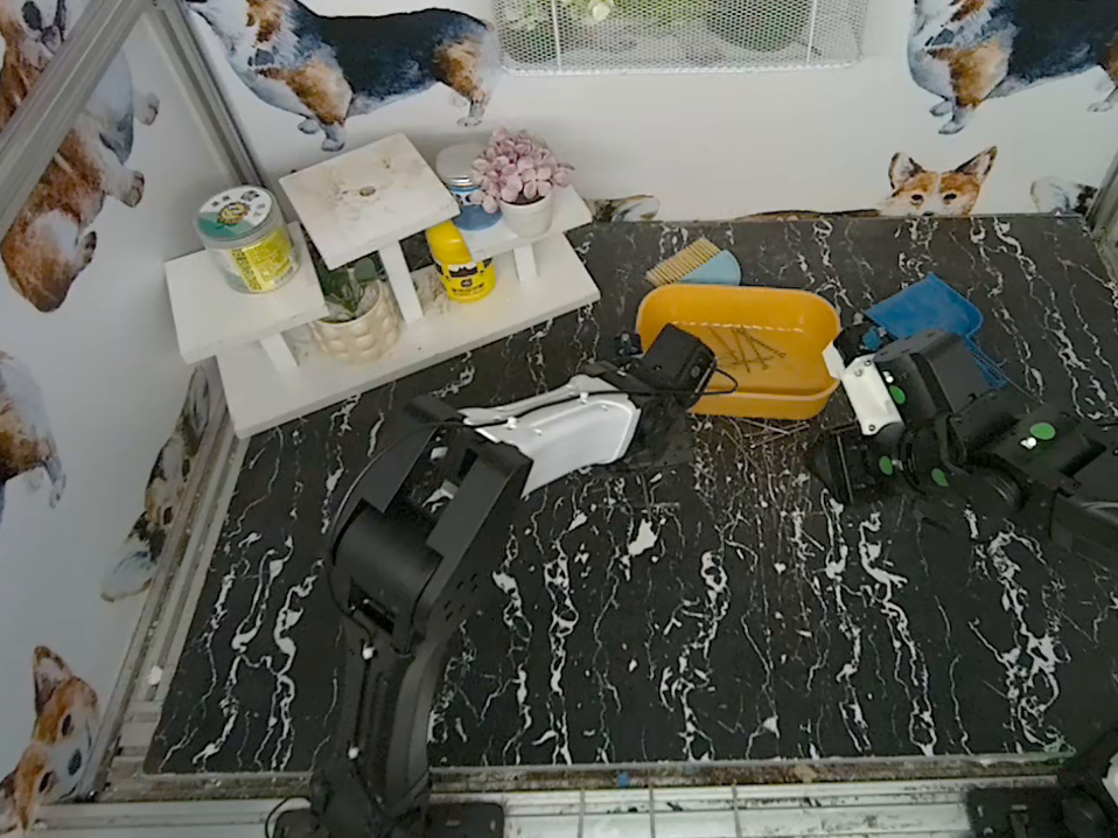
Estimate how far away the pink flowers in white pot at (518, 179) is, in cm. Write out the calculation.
Endpoints: (493, 215), (543, 143)
Real span: about 9.5 cm
Apparent span = sqrt((543 - 493)^2 + (215 - 143)^2) = 88 px
Focal length: about 870 px
Distance = focal length * real span / apparent span = 870 * 9.5 / 88 = 93.9 cm
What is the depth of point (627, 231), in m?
1.233
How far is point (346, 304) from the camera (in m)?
1.065
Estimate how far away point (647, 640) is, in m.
0.869
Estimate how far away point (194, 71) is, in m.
1.029
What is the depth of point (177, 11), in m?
0.991
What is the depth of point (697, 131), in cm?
115.0
